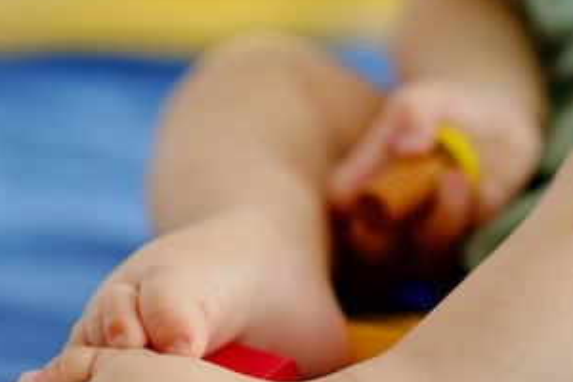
Query: depth of the orange wooden toy near [405, 193]
Use a full sentence.
Result: Looking through the camera, the orange wooden toy near [405, 193] is about 86.1 centimetres away.
Query: From this vantage point, how far off is the surface at [323, 159]? Use a full sentence.
Result: The camera's distance to the surface at [323, 159] comes out to 91.9 centimetres.
Query: Does the surface at [465, 195] or the surface at [505, 350] sit farther from the camera? Use a full sentence.
Result: Of the surface at [465, 195] and the surface at [505, 350], the one sitting further away is the surface at [465, 195].
